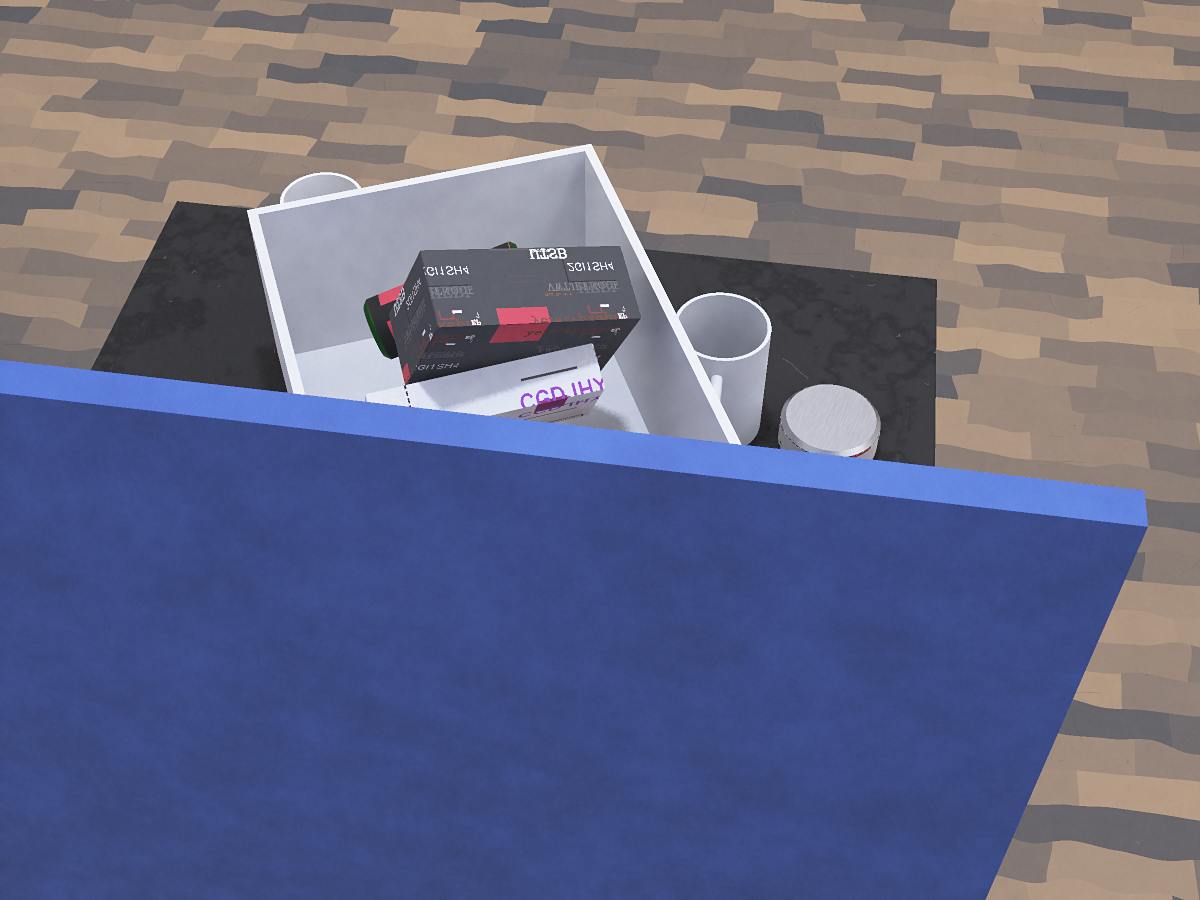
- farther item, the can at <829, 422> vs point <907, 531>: the can at <829, 422>
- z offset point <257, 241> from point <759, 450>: 0.58 metres
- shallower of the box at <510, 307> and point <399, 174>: the box at <510, 307>
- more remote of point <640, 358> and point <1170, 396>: point <1170, 396>
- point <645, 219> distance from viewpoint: 2.54 metres
